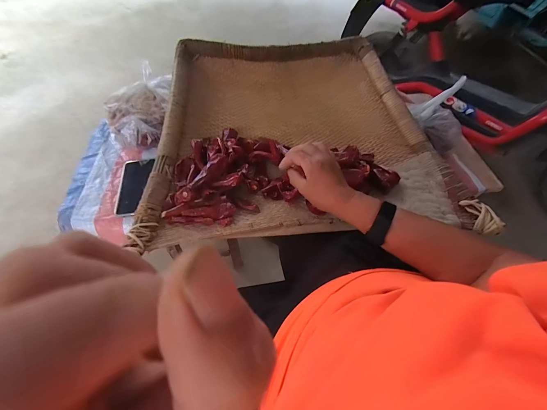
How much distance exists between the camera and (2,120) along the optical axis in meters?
1.59

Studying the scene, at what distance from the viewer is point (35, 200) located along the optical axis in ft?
4.05

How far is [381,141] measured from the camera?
70.2cm

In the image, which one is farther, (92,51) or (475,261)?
(92,51)

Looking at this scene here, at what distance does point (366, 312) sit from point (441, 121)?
2.226 feet

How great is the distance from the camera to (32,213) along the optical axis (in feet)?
3.92

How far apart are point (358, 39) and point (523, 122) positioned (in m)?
0.81

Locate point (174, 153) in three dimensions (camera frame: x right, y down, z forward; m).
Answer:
(-0.215, -0.111, 0.590)

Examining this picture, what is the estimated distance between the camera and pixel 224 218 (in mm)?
505

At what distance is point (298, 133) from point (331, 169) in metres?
0.34

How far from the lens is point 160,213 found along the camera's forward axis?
19.31 inches

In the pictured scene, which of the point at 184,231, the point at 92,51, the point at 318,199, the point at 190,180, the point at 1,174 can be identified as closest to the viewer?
the point at 318,199

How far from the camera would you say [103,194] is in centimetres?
62.3

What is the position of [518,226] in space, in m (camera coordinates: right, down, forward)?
(1.231, 0.108, 1.374)

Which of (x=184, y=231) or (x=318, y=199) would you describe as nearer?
(x=318, y=199)

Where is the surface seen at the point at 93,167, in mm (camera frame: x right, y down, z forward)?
(-443, -93, 672)

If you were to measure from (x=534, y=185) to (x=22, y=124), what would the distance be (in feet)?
8.38

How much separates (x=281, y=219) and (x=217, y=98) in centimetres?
48.3

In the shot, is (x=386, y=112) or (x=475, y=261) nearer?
(x=475, y=261)

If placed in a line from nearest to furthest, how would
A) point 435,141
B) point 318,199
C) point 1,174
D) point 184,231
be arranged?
1. point 318,199
2. point 184,231
3. point 435,141
4. point 1,174

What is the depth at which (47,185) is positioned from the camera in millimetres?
1290

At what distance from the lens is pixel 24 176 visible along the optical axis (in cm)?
128.8

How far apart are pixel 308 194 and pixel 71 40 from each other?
261.1cm
